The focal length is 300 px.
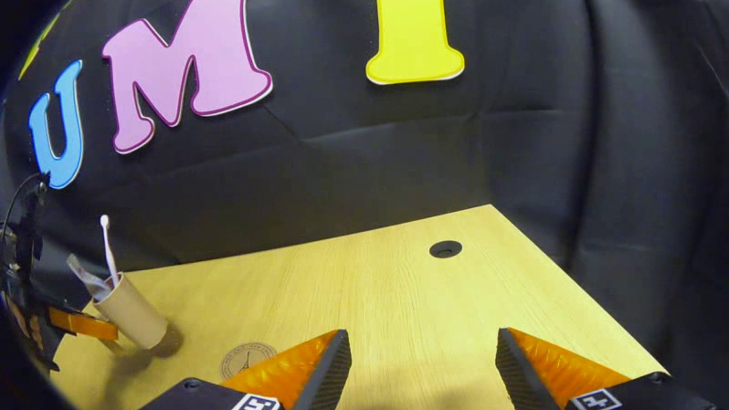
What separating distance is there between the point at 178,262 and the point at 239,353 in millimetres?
417

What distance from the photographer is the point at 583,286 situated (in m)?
0.484

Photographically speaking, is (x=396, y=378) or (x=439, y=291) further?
(x=439, y=291)

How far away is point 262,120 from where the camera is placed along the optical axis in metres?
0.457

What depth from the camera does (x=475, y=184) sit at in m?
0.541

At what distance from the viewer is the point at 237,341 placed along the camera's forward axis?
0.325m

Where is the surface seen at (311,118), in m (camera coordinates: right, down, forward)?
(-0.092, -0.161, 0.463)

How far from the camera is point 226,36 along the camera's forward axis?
372 mm

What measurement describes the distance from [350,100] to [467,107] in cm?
20.0

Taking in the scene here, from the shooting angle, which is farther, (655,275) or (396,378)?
(655,275)

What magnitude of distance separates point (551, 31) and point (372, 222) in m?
0.548

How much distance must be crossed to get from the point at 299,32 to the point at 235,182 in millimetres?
314

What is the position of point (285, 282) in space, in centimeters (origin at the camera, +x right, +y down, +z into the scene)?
(-13.0, 13.9, 44.6)

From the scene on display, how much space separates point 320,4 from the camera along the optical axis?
36.6 centimetres

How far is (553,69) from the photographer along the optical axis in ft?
1.316

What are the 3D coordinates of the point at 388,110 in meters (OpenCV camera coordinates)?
(0.036, -0.178, 0.463)

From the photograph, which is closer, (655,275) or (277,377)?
(277,377)

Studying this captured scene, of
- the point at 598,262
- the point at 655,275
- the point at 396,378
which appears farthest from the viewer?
the point at 598,262

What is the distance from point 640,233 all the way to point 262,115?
2.371 feet

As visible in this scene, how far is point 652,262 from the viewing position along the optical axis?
13.58 inches

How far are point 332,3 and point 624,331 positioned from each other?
0.634 m

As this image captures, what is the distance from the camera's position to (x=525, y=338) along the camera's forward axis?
113 mm

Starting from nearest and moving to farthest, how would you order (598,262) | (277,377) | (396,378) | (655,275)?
(277,377), (396,378), (655,275), (598,262)
